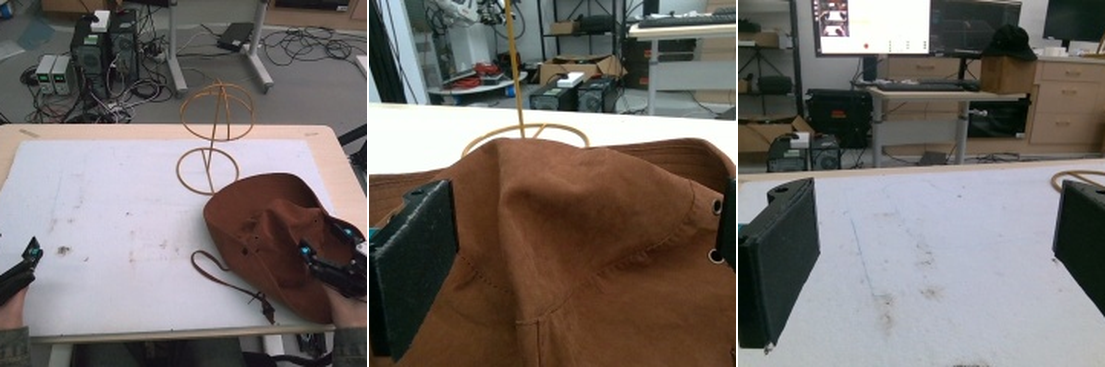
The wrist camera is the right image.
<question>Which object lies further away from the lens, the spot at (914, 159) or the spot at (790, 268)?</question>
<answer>The spot at (914, 159)</answer>
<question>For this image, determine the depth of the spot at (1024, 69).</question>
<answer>1.708 m</answer>
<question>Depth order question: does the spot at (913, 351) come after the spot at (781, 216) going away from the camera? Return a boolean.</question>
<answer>True</answer>
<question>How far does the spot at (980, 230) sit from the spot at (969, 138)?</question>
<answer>2.648 m</answer>
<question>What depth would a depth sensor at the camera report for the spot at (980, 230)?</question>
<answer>0.363 m</answer>
